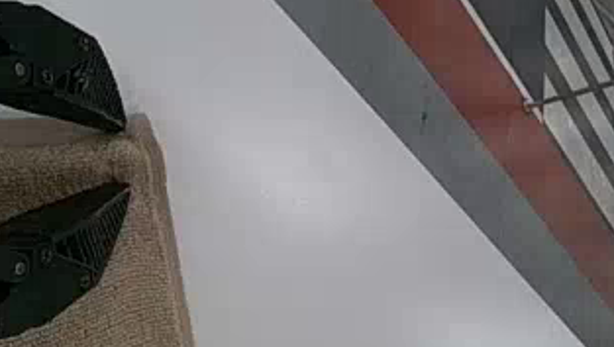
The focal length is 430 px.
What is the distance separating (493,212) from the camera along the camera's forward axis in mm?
2418

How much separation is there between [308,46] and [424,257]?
0.663 feet

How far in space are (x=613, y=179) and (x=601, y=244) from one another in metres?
1.192

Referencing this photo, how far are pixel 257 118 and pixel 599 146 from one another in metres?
5.222

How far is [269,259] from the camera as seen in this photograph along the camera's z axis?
0.257 metres

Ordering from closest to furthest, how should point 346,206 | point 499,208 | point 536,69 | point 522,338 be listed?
1. point 346,206
2. point 522,338
3. point 499,208
4. point 536,69

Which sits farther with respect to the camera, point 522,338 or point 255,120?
point 522,338

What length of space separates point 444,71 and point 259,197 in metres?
2.317

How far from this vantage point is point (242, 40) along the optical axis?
0.895 ft

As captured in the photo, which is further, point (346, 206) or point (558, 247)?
point (558, 247)

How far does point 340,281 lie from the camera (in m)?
0.297

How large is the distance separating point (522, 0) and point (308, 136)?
13.772 feet

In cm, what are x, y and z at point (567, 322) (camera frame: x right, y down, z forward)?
(164.9, 94.7, 285.9)

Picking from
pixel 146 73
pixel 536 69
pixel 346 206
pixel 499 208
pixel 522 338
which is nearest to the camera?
pixel 146 73

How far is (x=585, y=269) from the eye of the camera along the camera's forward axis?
335.1 cm

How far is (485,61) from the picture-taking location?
2.839 meters

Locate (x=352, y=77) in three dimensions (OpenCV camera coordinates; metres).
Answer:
(0.180, -0.394, 1.752)

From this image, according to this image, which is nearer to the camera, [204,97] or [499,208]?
[204,97]

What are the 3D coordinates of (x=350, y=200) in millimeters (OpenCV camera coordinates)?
(31, 20, 320)

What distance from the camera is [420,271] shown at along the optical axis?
0.365 meters

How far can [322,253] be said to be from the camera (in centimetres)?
29.0

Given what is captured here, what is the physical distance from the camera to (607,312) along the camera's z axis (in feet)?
11.456

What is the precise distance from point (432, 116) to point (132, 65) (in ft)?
6.831
